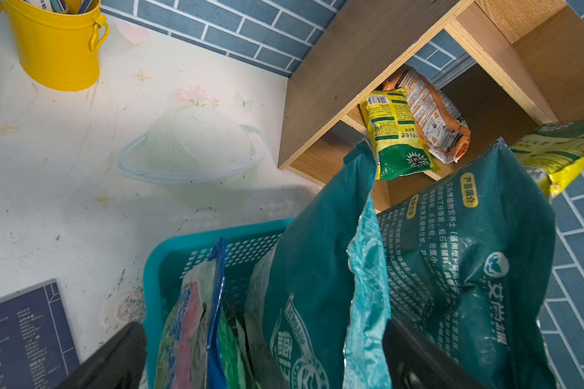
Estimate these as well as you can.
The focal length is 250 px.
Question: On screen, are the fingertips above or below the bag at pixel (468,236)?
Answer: Below.

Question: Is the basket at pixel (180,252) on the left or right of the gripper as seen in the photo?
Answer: Left.

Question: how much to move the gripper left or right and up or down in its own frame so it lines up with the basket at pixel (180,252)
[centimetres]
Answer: Left by 9.0 centimetres, then down by 9.5 centimetres.

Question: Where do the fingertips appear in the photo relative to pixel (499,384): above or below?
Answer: Above.

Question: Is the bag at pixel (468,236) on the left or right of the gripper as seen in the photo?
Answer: Right.

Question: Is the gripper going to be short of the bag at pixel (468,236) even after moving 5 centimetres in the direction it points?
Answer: Yes.

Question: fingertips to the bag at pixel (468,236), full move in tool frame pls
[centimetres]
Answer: Right by 15.0 centimetres, then down by 3.0 centimetres, then forward by 8.5 centimetres.

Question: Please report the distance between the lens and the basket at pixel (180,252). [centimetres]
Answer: Around 26.5 centimetres.

